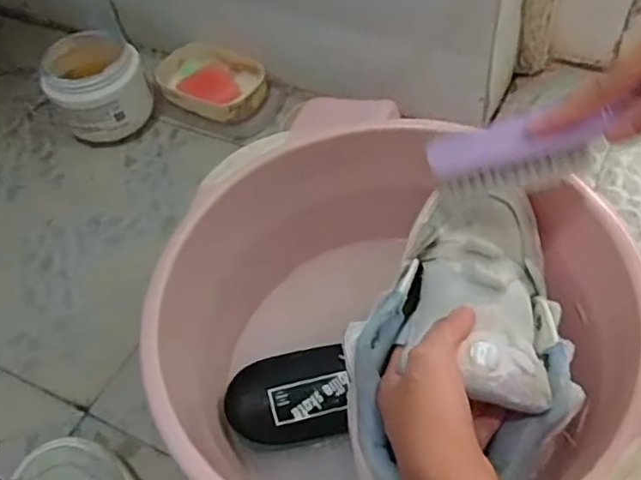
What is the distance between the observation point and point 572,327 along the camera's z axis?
1.434 feet

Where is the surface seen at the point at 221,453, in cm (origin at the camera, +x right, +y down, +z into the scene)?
(-6.6, 14.3, 43.4)

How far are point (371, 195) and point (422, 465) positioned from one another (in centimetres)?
26.1

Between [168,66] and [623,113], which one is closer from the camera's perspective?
[623,113]

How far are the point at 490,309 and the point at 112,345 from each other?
0.325m

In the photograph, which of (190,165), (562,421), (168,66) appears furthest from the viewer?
(168,66)

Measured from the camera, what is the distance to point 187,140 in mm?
701

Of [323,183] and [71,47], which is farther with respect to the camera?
[71,47]

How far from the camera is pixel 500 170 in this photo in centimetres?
37.8

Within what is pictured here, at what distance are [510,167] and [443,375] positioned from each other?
0.436 feet

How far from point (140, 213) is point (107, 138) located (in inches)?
4.53

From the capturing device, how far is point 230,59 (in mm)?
741

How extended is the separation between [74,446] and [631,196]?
507 millimetres

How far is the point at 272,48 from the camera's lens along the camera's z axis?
26.39 inches

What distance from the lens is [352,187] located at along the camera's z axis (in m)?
0.507

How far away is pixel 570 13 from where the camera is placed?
63.7 cm

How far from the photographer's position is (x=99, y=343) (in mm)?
552

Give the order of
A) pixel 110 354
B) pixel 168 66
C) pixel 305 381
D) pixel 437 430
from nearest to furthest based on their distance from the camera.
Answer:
pixel 437 430 → pixel 305 381 → pixel 110 354 → pixel 168 66

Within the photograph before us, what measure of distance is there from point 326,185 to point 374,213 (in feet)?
0.154

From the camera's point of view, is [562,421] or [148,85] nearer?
[562,421]

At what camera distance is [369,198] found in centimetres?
51.4

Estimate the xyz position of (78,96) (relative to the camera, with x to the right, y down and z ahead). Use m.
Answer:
(-0.238, -0.142, 0.648)

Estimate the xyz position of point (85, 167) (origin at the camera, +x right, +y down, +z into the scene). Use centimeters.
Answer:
(-24.7, -7.6, 69.2)
